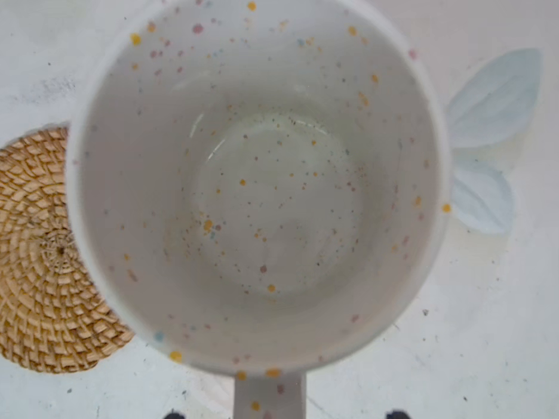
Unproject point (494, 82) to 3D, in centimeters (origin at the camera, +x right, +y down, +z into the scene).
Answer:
(10.4, -5.7, 19.1)

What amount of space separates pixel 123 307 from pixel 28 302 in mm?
128

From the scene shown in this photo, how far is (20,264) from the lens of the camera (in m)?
0.194

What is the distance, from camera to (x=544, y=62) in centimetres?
19.1

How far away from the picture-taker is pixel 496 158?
7.44 inches

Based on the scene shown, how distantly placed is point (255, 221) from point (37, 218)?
10.5cm

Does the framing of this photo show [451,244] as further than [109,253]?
Yes

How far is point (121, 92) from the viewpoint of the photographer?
0.105 metres

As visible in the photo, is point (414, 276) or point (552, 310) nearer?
point (414, 276)

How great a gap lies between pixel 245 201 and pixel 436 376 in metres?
0.116

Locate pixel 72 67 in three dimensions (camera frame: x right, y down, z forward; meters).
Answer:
(-0.104, -0.067, 0.202)

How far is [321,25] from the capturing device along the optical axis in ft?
0.348

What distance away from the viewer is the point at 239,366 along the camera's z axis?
92 mm

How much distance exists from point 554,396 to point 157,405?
0.181 metres

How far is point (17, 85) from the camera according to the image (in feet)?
0.664

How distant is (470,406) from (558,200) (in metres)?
0.098

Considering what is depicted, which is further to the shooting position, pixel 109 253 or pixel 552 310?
pixel 552 310

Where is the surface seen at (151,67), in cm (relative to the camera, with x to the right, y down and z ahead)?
(-3.4, -3.6, 10.8)

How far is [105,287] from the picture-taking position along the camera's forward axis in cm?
9.5

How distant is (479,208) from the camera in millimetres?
188

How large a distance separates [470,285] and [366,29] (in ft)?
0.438
